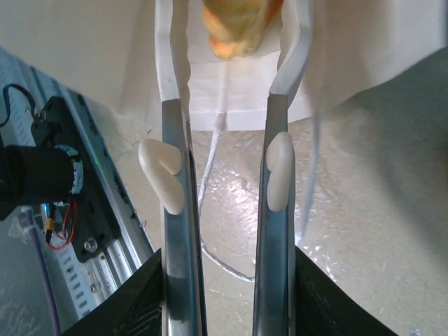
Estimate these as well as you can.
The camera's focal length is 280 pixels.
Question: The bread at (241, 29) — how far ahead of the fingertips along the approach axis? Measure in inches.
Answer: 4.4 inches.

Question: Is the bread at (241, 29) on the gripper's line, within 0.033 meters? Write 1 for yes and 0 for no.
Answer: 0

